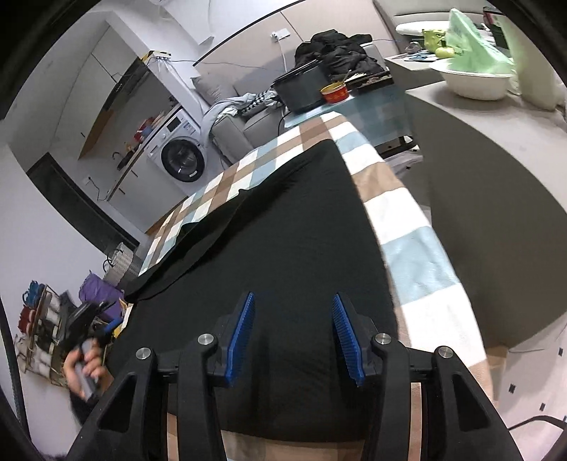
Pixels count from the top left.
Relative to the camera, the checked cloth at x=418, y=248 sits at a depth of 17cm.
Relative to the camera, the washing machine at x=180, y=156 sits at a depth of 192cm.
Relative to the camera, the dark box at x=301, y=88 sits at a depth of 87cm.
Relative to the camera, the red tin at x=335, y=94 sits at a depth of 77cm.
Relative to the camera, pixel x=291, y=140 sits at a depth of 48cm.
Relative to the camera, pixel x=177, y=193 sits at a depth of 231cm.
